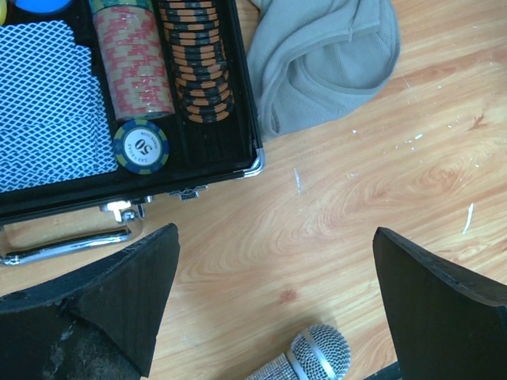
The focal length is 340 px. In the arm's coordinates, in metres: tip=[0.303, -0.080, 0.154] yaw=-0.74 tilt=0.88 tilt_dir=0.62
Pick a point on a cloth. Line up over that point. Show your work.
Cloth: pixel (325, 49)
Going straight down, the gripper lands at: (233, 207)
Gap right in the image ≈ 0.073 m
Gap up in the image ≈ 0.132 m
Image right, in the arm's axes = (cos(yaw), sin(yaw)) = (cos(-0.74), sin(-0.74)) = (0.738, -0.674)
Image up, in the arm's axes = (-sin(yaw), cos(yaw)) = (0.674, 0.738)
Move = gap right × image right + gap up × image up = 0.073 × (0.738, -0.674) + 0.132 × (0.674, 0.738) = (0.143, 0.048) m
New position = tip + move = (0.303, -0.080) + (0.143, 0.048) = (0.446, -0.032) m
Distance to move = √(0.143² + 0.048²) = 0.151 m
Lined up already (within 0.02 m)? 0.151 ≥ 0.02, so no
